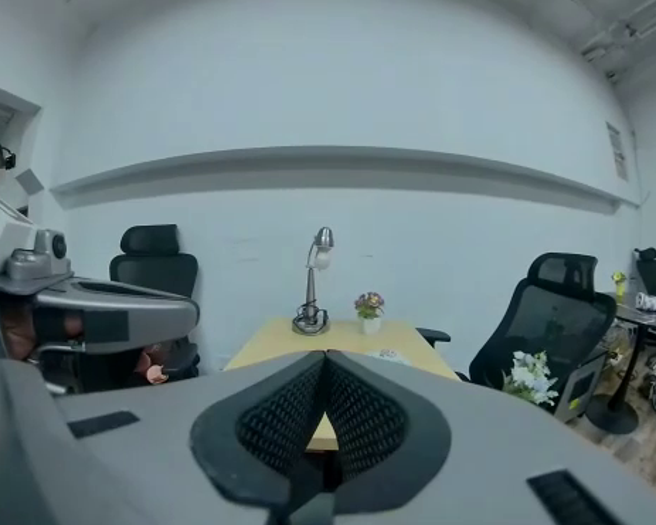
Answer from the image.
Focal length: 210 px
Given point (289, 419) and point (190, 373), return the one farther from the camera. Point (190, 373)
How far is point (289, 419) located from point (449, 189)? 129.6 cm
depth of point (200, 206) 102.7 cm
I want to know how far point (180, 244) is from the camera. 104.4 cm
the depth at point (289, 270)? 108.0 cm
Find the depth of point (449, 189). 106.1 cm
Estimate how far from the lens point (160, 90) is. 77.7 cm
